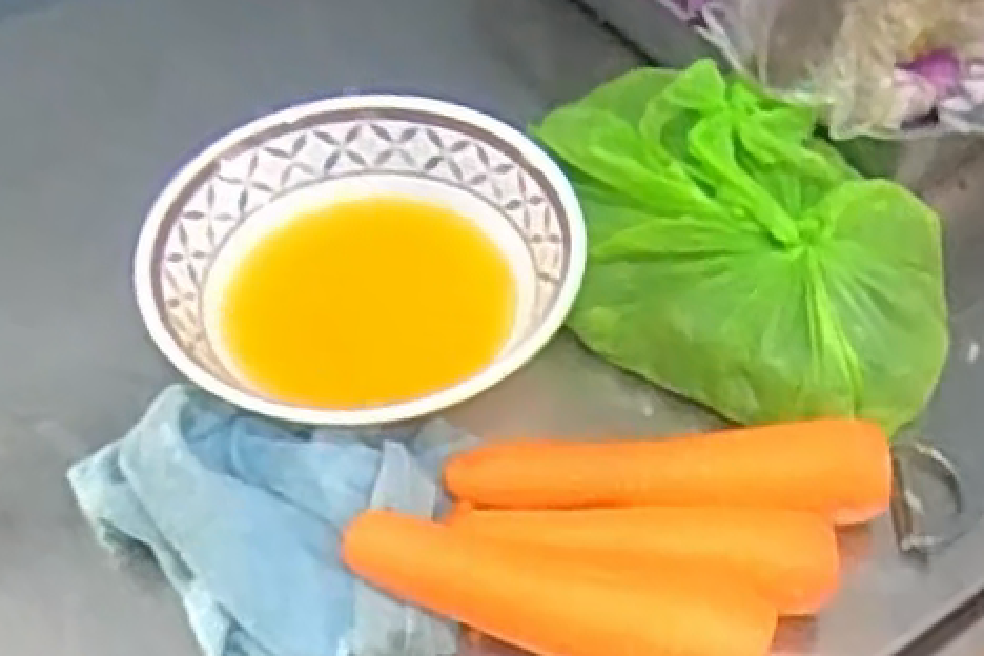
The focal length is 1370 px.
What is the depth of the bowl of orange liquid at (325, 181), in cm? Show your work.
Endpoints: (132, 260), (586, 260)
Actual span ≈ 21.8 cm
Span in the image = 586 - 132 = 454 px
Distance = focal length · actual span / span in the image = 1370 · 21.8 / 454 = 65.8 cm
